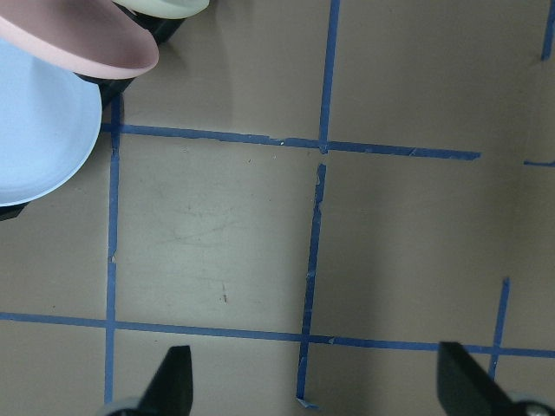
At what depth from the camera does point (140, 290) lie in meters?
0.492

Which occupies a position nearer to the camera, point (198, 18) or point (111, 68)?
point (111, 68)

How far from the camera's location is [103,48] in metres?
0.357

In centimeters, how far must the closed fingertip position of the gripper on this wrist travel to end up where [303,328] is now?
35.3

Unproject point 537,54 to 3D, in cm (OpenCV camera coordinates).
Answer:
(29.1, -17.4, 45.3)

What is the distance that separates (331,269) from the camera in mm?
490

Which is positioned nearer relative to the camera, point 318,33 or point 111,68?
point 111,68

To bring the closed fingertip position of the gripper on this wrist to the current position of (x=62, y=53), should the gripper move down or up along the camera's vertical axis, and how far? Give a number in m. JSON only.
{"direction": "up", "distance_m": 0.180}

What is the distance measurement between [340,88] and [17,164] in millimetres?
368

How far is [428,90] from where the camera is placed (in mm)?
459

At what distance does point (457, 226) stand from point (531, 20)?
246mm

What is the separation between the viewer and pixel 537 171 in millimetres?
473

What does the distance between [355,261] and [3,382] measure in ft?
1.547

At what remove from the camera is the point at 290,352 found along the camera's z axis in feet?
1.657

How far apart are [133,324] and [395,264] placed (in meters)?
0.332

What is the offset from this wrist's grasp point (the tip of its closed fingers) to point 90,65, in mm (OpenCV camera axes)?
(-170, -177, 172)

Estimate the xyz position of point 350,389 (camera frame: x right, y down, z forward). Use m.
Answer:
(0.089, 0.234, 0.513)

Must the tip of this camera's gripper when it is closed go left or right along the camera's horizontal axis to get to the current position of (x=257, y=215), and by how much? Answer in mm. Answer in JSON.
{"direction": "left", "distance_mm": 40}

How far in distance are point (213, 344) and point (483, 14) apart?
501 millimetres

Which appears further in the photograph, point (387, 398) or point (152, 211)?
point (387, 398)

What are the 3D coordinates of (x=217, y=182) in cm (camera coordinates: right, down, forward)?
(-7.6, -2.9, 47.3)

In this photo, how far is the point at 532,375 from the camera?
0.512 meters

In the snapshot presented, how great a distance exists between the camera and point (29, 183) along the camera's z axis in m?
0.429

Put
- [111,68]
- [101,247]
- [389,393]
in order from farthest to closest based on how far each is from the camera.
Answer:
[389,393] > [101,247] > [111,68]

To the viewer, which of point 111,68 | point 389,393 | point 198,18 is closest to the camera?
point 111,68

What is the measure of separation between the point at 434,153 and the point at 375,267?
5.98 inches

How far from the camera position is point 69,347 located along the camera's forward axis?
502 millimetres
